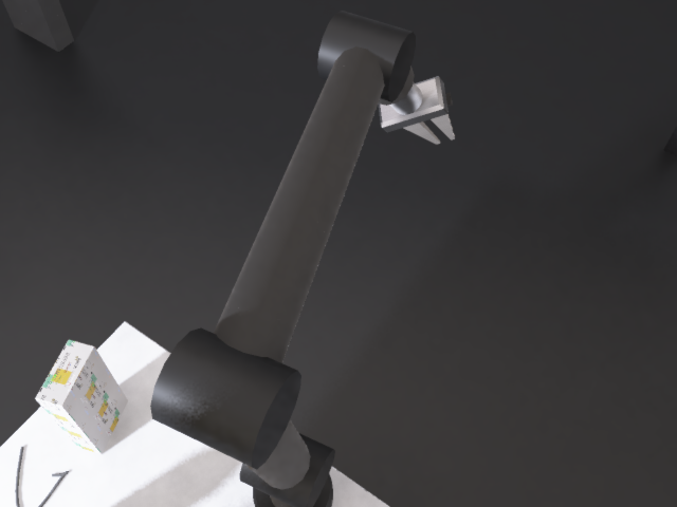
Compare the depth of the box located at [83, 396] and the spot at pixel [10, 393]; which is closer to the camera?
Answer:
The box located at [83, 396].
Find the depth of the spot at pixel [608, 67].
Answer:
Approx. 237 centimeters.
Give me the depth of the spot at pixel [387, 93].
Answer:
Approx. 82 centimeters.
